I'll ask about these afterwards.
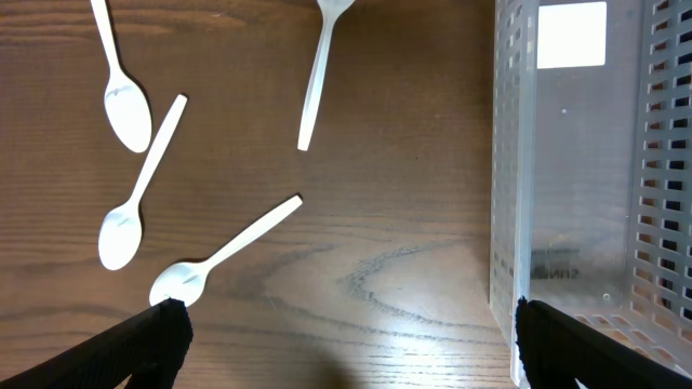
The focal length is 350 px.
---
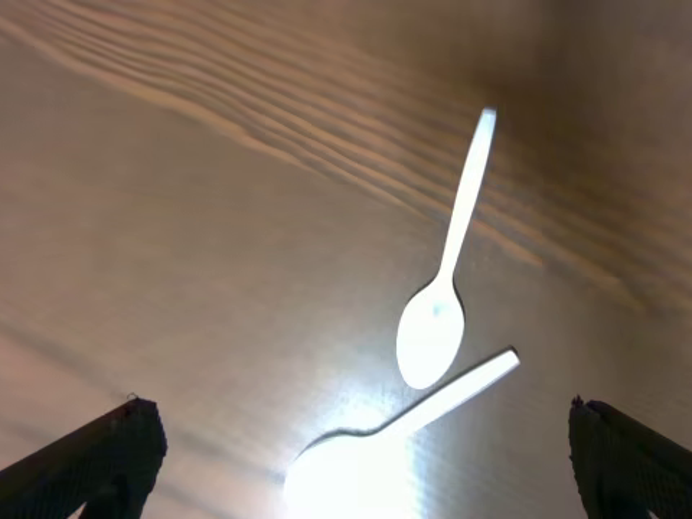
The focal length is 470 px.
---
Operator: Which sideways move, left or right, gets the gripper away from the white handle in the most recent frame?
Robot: left
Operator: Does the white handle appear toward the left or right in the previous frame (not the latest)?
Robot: left
